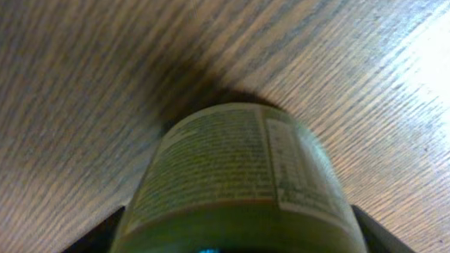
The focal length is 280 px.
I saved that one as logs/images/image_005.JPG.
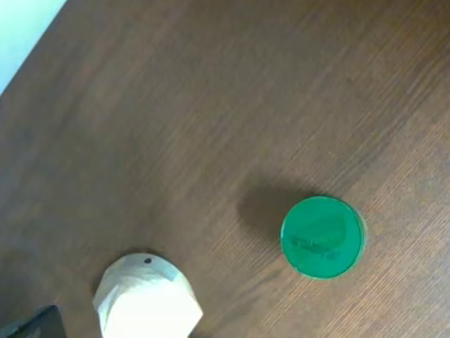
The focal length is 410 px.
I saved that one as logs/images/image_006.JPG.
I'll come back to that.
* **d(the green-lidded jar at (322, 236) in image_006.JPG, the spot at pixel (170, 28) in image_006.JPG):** 31.2 cm.
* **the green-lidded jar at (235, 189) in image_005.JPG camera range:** 6.1 cm.
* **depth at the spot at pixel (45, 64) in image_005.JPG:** 9.7 cm.
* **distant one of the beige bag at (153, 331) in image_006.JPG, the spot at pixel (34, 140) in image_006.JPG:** The spot at pixel (34, 140) in image_006.JPG.
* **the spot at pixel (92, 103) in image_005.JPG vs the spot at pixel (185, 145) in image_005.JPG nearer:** The spot at pixel (185, 145) in image_005.JPG.
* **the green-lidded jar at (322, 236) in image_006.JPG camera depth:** 31.9 cm.
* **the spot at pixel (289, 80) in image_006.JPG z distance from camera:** 43.2 cm.
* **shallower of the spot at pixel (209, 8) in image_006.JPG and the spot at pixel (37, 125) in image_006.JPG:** The spot at pixel (209, 8) in image_006.JPG.
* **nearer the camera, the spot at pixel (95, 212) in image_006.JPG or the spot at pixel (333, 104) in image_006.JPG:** The spot at pixel (333, 104) in image_006.JPG.
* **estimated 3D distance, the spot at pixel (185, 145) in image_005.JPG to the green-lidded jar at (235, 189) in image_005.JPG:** 2.6 cm.
